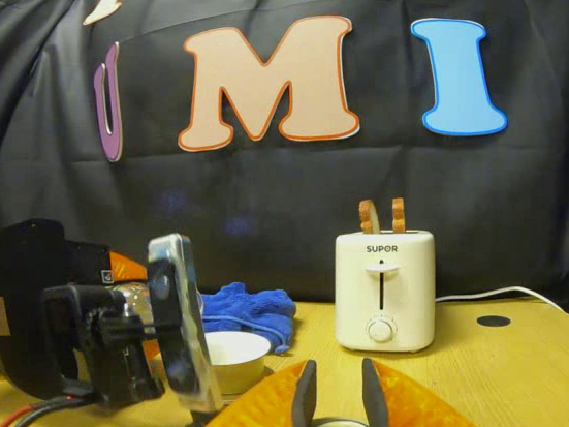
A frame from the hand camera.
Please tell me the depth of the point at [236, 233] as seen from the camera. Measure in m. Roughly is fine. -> The point at [236, 233] appears at a camera distance of 0.68 metres.
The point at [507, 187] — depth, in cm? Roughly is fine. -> From the lens, the point at [507, 187] is about 50 centimetres away.
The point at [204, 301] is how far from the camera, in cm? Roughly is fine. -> Seen from the camera, the point at [204, 301] lies at a depth of 51 centimetres.
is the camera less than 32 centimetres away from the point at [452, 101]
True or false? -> False
